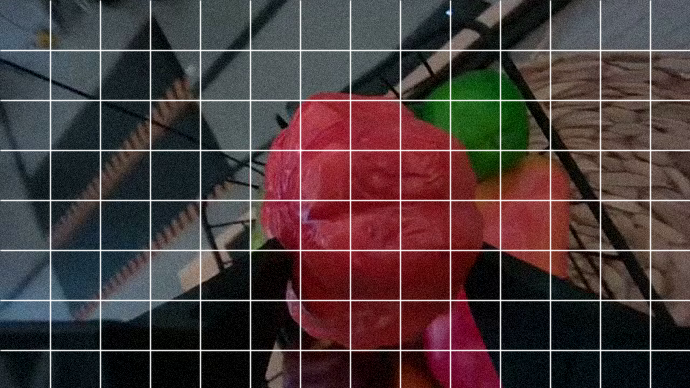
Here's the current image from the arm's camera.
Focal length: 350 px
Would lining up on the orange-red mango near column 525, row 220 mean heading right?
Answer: Yes.
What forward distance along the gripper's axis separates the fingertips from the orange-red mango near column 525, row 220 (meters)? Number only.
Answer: 0.044
